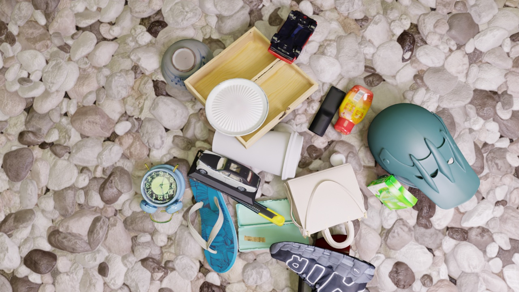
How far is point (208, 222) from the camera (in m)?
0.949
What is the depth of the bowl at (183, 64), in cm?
101.6
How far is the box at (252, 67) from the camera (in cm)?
96.6
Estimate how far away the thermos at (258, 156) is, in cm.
97.7
